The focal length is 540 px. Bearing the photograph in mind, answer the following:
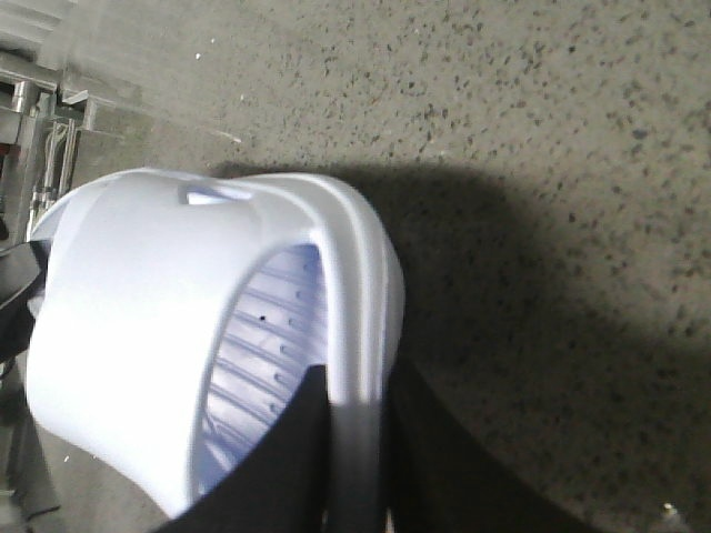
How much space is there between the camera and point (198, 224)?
16.3 centimetres

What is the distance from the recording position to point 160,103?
0.46m

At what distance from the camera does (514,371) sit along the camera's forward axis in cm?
15.1

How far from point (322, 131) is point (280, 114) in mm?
47

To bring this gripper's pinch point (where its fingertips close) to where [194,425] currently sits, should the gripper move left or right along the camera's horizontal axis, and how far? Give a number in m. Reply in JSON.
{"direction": "left", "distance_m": 0.043}

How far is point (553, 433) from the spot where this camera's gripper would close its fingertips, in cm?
5.5

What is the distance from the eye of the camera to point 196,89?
1.298 ft

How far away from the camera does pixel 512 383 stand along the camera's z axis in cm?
15.1

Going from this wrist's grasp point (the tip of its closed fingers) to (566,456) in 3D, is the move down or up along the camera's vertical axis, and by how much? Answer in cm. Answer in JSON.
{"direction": "down", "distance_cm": 1.8}

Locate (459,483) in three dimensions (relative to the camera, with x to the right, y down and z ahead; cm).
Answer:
(1.3, 2.9, 7.0)

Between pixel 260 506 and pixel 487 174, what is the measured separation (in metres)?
0.13

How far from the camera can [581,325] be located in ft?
0.45

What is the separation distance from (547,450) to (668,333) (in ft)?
0.14

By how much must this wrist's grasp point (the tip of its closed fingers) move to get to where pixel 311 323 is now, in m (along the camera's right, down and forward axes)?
(-0.017, -0.009, 0.066)

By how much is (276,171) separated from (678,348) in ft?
0.68

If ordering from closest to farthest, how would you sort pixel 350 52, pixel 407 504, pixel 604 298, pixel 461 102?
1. pixel 407 504
2. pixel 604 298
3. pixel 461 102
4. pixel 350 52

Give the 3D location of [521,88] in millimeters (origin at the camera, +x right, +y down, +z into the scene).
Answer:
(49, -50, 164)

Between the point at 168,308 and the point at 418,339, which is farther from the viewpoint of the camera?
the point at 418,339

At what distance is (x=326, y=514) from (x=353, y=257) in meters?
0.05

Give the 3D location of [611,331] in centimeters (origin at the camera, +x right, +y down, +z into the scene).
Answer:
(6.1, 1.8, 13.2)

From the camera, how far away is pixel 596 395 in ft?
0.43

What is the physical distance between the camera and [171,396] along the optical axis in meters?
0.14

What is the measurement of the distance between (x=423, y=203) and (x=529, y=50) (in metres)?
0.06

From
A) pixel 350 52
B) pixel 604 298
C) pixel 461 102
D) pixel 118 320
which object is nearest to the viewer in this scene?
pixel 604 298

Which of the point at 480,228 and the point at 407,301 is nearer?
the point at 480,228

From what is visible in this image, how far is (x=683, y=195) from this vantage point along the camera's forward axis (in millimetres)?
124

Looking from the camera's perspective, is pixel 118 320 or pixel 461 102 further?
pixel 461 102
